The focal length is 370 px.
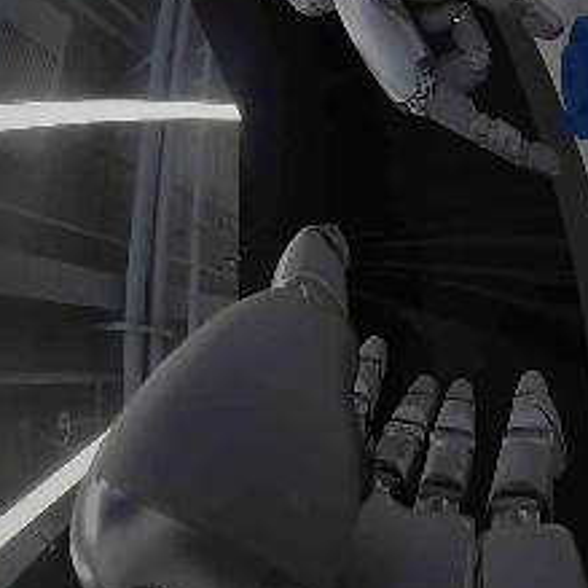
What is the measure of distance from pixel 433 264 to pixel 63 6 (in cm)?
253.4

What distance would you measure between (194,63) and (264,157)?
196.4 centimetres

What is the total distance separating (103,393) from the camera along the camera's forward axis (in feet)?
7.259

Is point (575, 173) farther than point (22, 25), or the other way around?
point (22, 25)

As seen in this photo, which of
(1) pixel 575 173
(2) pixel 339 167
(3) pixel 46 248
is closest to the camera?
(1) pixel 575 173

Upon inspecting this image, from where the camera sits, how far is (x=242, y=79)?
1.391m

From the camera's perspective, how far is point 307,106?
129.1 cm

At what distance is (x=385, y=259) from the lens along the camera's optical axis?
3.392ft

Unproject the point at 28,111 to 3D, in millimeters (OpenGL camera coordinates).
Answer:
(-986, 529, -1078)

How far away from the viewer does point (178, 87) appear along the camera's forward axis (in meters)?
2.683

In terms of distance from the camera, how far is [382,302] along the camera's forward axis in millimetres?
983

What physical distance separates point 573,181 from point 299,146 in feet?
3.850

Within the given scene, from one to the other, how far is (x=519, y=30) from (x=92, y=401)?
8.549 ft

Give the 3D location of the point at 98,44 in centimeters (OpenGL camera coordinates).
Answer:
(-138.2, 139.5, -212.7)

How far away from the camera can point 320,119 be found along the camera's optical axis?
1255 millimetres

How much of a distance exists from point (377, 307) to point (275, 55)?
2.861ft

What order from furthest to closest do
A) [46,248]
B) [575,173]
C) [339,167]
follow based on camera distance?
[46,248] → [339,167] → [575,173]

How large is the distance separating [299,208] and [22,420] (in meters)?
1.943

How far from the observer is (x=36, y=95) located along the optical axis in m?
1.731

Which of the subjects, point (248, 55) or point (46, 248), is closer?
point (248, 55)

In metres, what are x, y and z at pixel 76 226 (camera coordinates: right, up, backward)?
(-1.378, 0.326, -2.074)

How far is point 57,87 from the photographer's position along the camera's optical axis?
74.03 inches

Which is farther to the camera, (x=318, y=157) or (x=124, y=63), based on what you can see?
(x=124, y=63)
